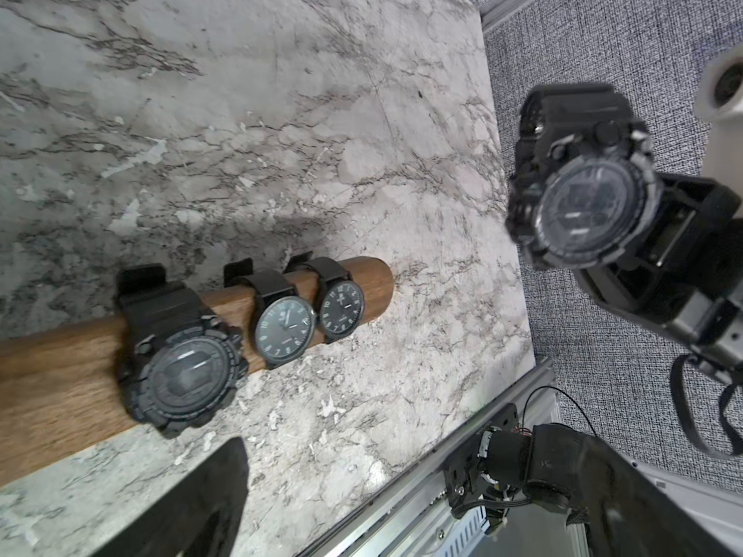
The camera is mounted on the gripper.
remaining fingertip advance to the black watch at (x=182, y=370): 5.6 centimetres
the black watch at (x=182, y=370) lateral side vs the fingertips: left
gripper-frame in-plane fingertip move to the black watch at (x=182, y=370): left 10.5 centimetres / down 2.4 centimetres
